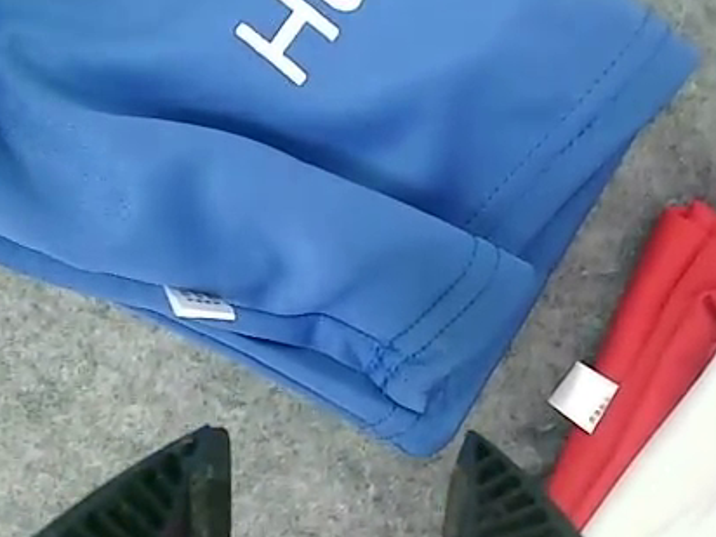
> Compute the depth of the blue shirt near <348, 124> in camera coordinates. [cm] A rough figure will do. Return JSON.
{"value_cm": 19}
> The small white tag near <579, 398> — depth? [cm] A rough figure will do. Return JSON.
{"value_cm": 21}
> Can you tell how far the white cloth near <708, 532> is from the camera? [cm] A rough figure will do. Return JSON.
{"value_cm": 17}
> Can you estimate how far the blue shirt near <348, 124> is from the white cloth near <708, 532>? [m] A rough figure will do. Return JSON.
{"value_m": 0.12}
